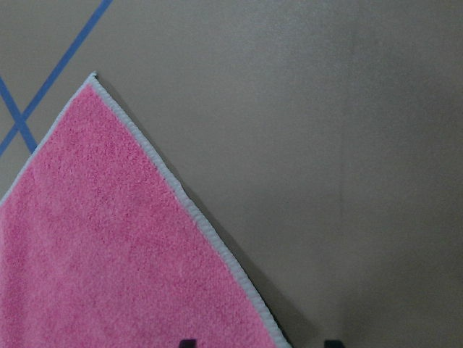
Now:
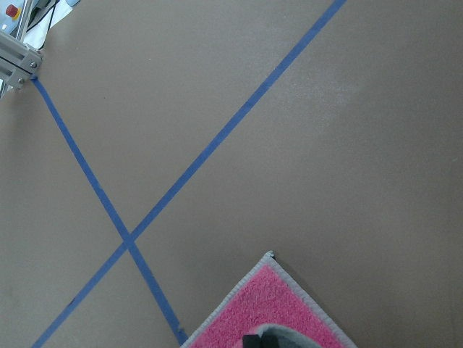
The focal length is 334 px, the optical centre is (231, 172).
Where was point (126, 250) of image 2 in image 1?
[18, 131]
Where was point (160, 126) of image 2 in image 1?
out of view
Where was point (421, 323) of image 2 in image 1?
[309, 176]
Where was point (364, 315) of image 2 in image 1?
[250, 173]
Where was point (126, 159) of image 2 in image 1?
[20, 32]
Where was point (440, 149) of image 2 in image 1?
out of view
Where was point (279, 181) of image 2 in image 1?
[174, 33]
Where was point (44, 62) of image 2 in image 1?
out of view
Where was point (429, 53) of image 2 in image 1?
out of view
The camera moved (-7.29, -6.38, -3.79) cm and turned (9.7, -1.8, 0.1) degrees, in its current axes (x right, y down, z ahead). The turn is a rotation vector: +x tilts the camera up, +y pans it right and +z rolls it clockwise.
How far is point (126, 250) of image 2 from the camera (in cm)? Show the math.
Match in image 1: (18, 131)
Lens distortion: small
Without the rotation = (18, 131) rotated by (-9.7, 1.8, -0.1) degrees = (34, 188)
Shift in x = 34 - 126 = -92 px
Pixels from centre = 34 - 231 = -197 px
Depth = (focal length × move right - pixels from centre × move ahead) / shift = (334 × (-7.29) - (-197) × (-3.79)) / (-92) = (-2434.86 - 746.63) / (-92) = -3181.49 / (-92) = 34.6 cm
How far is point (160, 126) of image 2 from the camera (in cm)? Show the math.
Match in image 1: out of view, so can't triangulate
Estimated depth ≈ 37.3 cm
